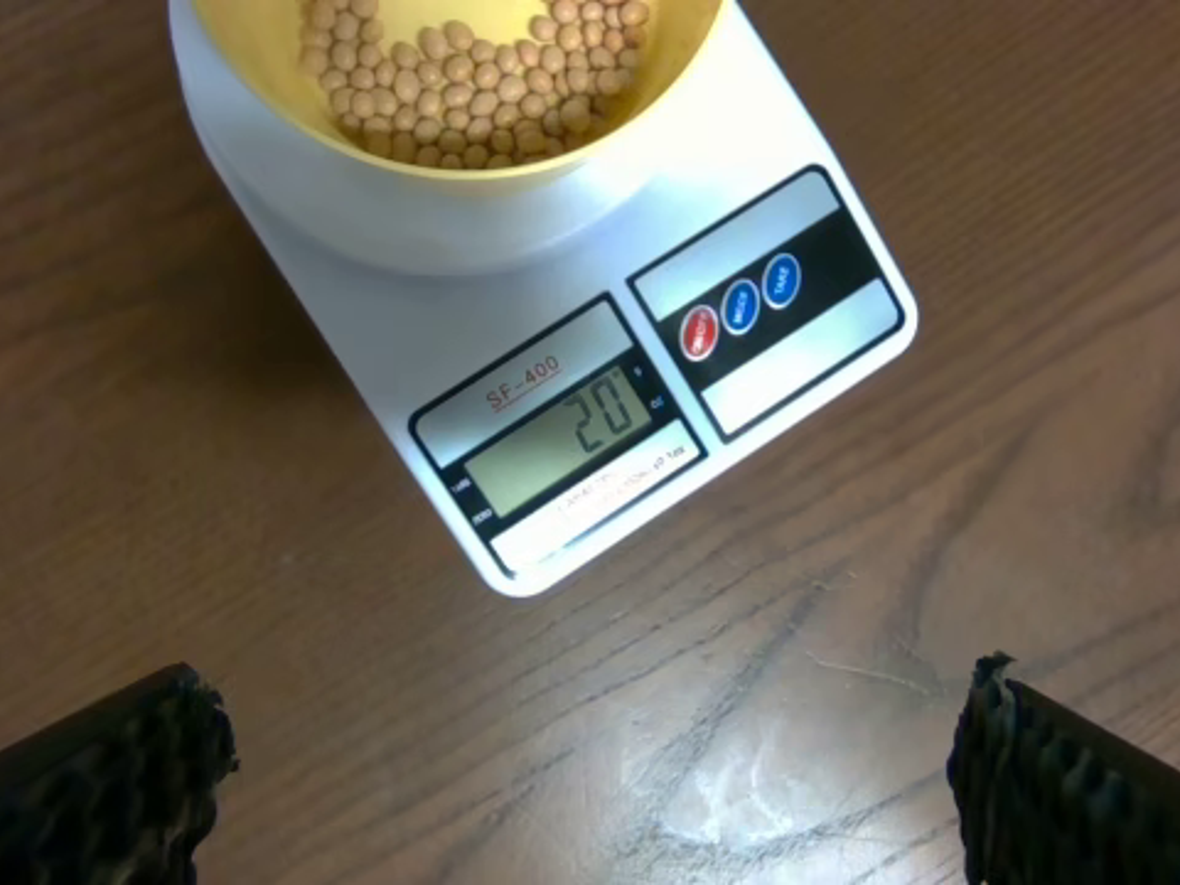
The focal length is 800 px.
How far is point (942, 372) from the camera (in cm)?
25.5
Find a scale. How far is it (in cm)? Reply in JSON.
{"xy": [620, 318], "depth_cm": 22.6}
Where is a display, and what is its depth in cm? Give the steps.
Location: (576, 431)
Edges: (483, 491), (635, 392)
Apparent span = √((635 − 483)² + (491 − 392)²) = 181 px
Actual span ≈ 5.1 cm
Distance = focal length × actual span ÷ apparent span = 800 × 5.1 ÷ 181 = 22.5 cm
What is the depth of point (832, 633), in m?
0.249
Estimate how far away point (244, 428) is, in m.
0.237
